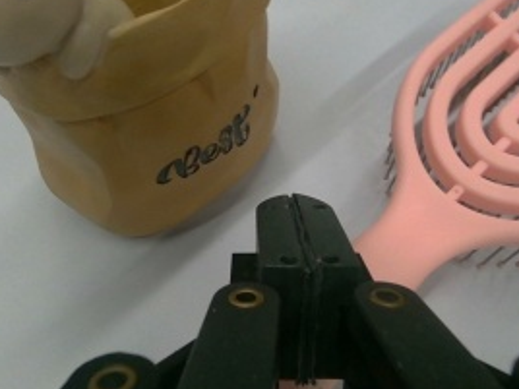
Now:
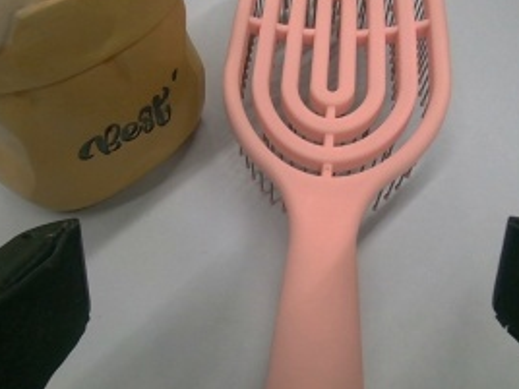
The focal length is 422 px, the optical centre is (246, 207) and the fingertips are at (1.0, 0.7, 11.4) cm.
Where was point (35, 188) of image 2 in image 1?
[110, 214]
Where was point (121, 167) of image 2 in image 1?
[196, 190]
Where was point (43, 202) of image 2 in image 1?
[116, 227]
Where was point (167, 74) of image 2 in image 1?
[249, 91]
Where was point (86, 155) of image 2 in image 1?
[163, 180]
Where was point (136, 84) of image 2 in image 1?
[219, 103]
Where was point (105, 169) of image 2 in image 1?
[181, 193]
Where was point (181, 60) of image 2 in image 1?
[262, 76]
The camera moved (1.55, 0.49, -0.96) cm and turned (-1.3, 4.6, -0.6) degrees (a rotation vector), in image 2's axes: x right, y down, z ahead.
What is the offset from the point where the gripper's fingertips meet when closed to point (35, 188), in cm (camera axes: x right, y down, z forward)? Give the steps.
In image 1: (110, 214)
Lens distortion: small
With the camera's turn undone = (110, 214) rotated by (1.3, -4.6, 0.6) degrees = (72, 203)
Parallax in x = 72 − 35 = 37 px
Pixels from centre = 72 − 246 = -174 px
Depth = (focal length × move right − pixels from centre × move ahead) ÷ parallax = (422 × 1.55 − (-174) × (-0.96)) ÷ 37 = (654.1 − 167.04) ÷ 37 = 487.06 ÷ 37 = 13.2 cm
Right of the camera = (x − centre x) × depth ÷ focal length = (35 − 246) × 13.2 ÷ 422 = -6.6 cm
Down from the camera = (y − centre y) × depth ÷ focal length = (188 − 207) × 13.2 ÷ 422 = -0.6 cm
From the fingertips = (right, down, depth) − fingertips = (-6.6, -0.6, 13.2) − (1.0, 0.7, 11.4) = (-7.6, -1.3, 1.8) cm
Is that point where the fingertips would close? no
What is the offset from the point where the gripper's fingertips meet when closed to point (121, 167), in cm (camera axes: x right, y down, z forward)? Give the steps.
In image 1: (196, 190)
Lens distortion: small
With the camera's turn undone = (196, 190) rotated by (1.3, -4.6, 0.6) degrees = (161, 179)
Parallax in x = 161 − 121 = 40 px
Pixels from centre = 161 − 246 = -85 px
Depth = (focal length × move right − pixels from centre × move ahead) ÷ parallax = (422 × 1.55 − (-85) × (-0.96)) ÷ 40 = (654.1 − 81.6) ÷ 40 = 572.5 ÷ 40 = 14.3 cm
Right of the camera = (x − centre x) × depth ÷ focal length = (121 − 246) × 14.3 ÷ 422 = -4.2 cm
Down from the camera = (y − centre y) × depth ÷ focal length = (167 − 207) × 14.3 ÷ 422 = -1.4 cm
From the fingertips = (right, down, depth) − fingertips = (-4.2, -1.4, 14.3) − (1.0, 0.7, 11.4) = (-5.2, -2.1, 2.9) cm
Is that point where the fingertips would close? no
